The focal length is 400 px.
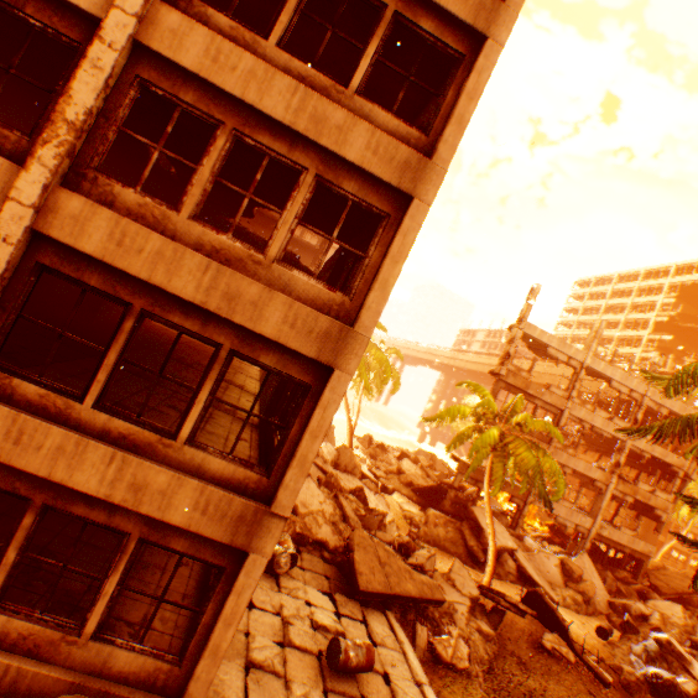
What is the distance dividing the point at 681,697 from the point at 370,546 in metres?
13.0

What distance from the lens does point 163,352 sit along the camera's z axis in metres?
15.7

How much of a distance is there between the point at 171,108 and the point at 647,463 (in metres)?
36.9

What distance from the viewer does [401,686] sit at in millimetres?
9053

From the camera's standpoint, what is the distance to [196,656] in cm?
602

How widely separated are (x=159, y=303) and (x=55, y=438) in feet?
7.50

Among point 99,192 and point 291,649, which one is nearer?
point 99,192

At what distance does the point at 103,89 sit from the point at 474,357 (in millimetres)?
74086

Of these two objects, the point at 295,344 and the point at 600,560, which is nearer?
the point at 295,344

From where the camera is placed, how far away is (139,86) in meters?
5.48

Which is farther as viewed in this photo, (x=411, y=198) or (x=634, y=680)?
(x=634, y=680)

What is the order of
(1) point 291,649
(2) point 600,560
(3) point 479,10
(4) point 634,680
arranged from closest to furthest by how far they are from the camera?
(3) point 479,10, (1) point 291,649, (4) point 634,680, (2) point 600,560

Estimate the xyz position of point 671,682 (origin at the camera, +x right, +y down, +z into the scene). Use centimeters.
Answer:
(1170, 1211, 1544)

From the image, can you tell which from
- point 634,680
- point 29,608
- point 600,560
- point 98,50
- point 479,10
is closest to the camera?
point 98,50

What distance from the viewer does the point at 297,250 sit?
2749 cm

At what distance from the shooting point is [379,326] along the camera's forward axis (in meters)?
29.6

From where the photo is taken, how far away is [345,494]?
703 inches

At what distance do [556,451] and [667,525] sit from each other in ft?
162

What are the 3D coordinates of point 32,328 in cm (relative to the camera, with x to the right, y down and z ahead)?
(-817, -54, 988)

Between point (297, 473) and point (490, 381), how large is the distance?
255ft

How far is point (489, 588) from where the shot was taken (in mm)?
16418

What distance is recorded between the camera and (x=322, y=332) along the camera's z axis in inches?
239

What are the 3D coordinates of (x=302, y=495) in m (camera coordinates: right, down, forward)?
(-1.78, 5.46, 15.01)
